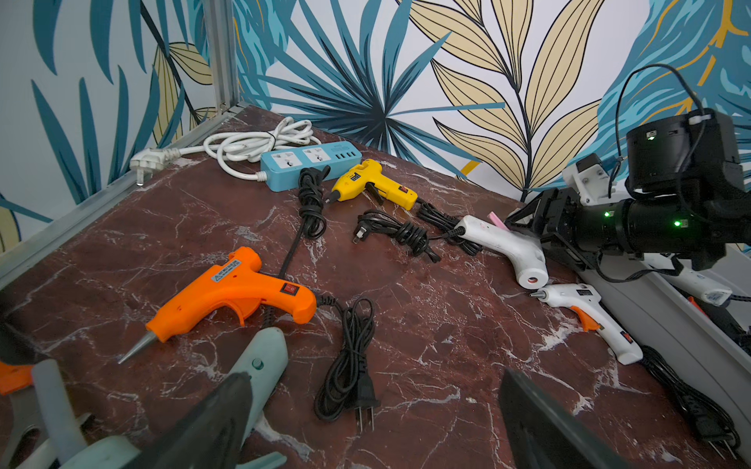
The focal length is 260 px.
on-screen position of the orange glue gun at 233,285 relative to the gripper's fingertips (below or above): above
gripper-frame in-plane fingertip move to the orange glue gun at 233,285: left 13.1 centimetres, then down 6.3 centimetres
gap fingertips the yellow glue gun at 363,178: 34.5 centimetres
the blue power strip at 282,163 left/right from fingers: left 13.1 centimetres
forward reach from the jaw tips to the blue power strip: 31.5 centimetres
